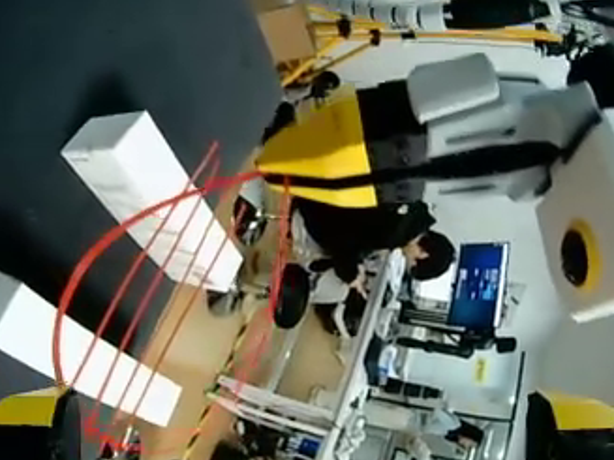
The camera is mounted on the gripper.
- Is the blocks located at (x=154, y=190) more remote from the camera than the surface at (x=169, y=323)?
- nope
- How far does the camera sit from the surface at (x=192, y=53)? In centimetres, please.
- Roughly 57.3 cm.
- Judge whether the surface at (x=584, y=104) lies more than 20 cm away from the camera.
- nope
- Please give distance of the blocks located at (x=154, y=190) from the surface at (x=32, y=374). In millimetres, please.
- My estimate is 277 mm.
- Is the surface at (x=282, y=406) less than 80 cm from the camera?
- nope
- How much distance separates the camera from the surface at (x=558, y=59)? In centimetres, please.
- 194.9 cm from the camera.
